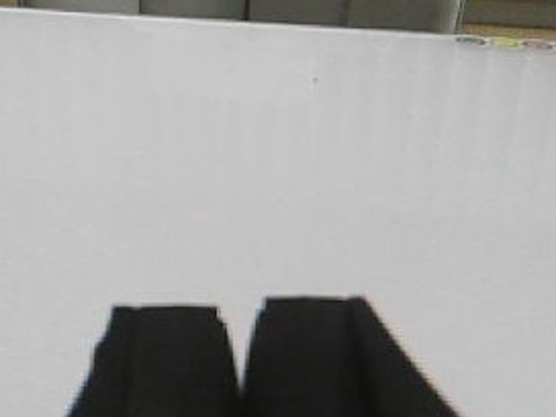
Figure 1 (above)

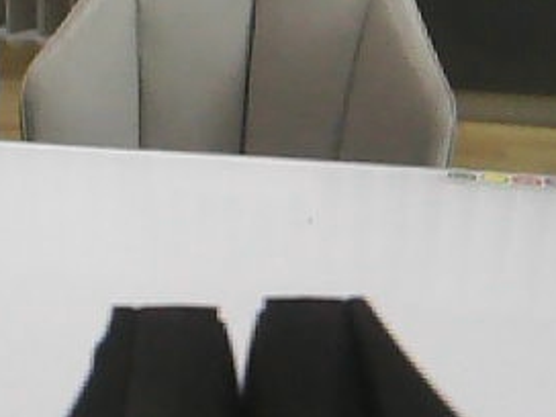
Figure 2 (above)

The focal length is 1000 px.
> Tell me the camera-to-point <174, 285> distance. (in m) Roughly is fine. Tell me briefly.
The camera is 0.67 m from point <174, 285>.
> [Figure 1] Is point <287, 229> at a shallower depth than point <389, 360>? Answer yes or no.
No.
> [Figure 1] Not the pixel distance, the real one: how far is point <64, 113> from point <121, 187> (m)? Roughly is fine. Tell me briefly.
That's roughly 0.12 m.
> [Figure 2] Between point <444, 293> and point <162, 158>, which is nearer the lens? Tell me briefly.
It looks like point <444, 293> is nearer.
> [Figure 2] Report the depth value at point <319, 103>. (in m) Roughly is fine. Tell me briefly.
1.16 m or so.
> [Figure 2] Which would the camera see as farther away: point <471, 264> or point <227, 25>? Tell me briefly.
Farther: point <227, 25>
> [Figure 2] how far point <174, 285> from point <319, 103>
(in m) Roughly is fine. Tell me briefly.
About 0.53 m.
